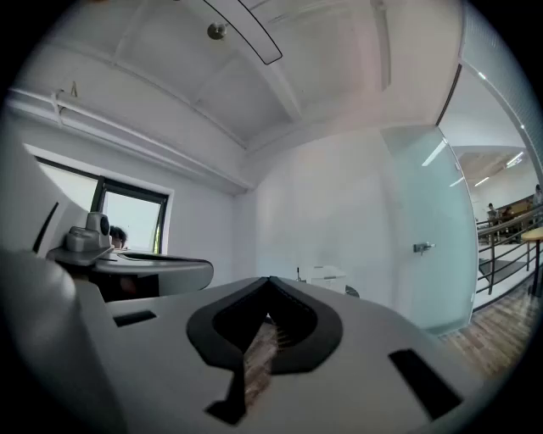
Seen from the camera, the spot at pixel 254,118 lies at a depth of 2.15 m.
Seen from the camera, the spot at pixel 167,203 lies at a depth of 1.53 m.
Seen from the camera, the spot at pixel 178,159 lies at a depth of 1.26 m.
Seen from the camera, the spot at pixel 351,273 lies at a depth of 1.17 m.
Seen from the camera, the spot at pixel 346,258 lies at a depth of 1.23 m.
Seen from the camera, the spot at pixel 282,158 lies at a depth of 1.87 m.
